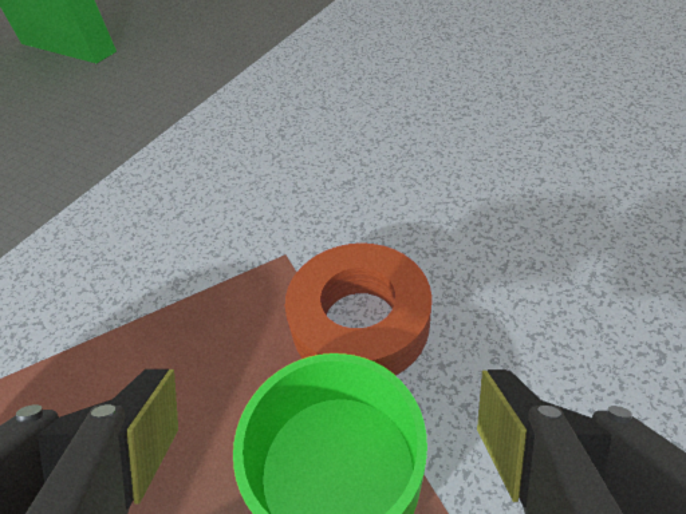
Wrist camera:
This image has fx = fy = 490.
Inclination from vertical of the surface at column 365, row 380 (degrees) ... 1
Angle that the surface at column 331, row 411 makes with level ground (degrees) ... 0
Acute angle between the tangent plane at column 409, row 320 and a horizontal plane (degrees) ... 0
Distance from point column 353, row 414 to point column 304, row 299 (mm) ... 51
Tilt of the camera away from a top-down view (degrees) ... 42
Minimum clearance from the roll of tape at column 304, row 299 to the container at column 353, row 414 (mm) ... 4
